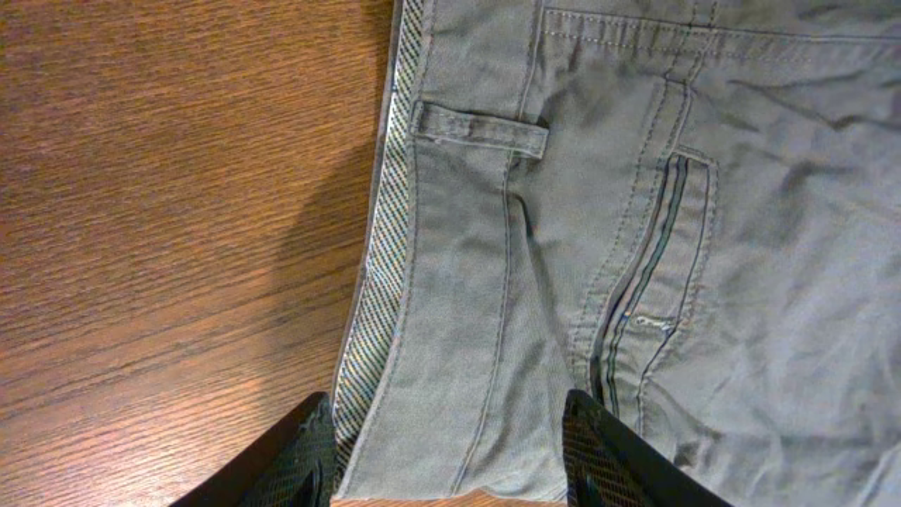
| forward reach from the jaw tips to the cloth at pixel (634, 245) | 0.11 m |
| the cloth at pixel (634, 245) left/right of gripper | right |
